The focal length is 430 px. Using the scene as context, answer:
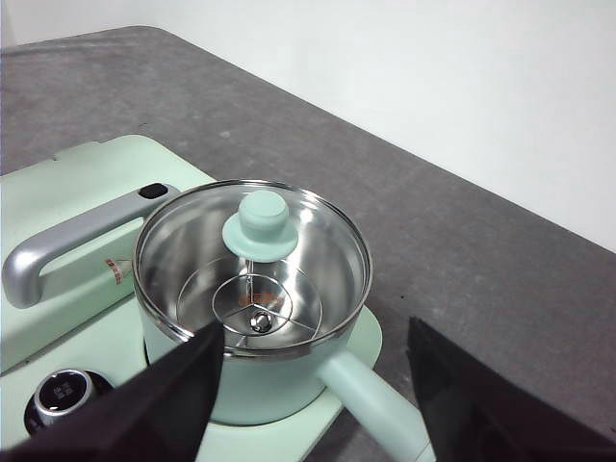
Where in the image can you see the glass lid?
[252, 256]

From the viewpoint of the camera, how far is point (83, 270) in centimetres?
32.1

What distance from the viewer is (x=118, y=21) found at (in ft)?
3.377

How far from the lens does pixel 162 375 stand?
0.089 m

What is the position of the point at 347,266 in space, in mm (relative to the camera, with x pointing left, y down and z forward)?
(-24, 27, 317)

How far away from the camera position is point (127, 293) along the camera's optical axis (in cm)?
34.8

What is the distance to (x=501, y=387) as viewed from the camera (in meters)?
0.083

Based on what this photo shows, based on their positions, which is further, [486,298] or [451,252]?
[451,252]

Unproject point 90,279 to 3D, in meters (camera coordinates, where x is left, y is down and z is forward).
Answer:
(0.165, 0.037, 0.321)

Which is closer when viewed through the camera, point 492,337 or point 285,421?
point 285,421

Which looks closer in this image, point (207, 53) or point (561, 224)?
point (561, 224)

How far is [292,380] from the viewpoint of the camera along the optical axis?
27.0cm

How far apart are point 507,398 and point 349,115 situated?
0.734 m

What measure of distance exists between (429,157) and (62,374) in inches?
23.75

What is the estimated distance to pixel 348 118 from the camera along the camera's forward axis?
77.9 centimetres

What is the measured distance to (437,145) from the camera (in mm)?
703

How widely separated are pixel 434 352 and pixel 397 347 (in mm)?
355

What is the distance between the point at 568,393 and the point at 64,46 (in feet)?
3.095
